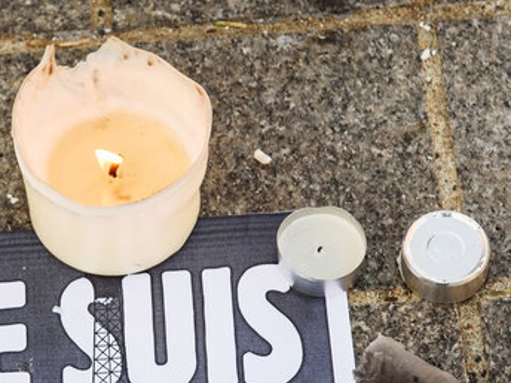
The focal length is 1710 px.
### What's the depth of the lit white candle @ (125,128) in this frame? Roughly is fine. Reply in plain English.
From the lens, the lit white candle @ (125,128) is about 72 centimetres away.

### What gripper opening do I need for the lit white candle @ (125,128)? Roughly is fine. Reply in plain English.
The lit white candle @ (125,128) is approximately 8 centimetres in width.

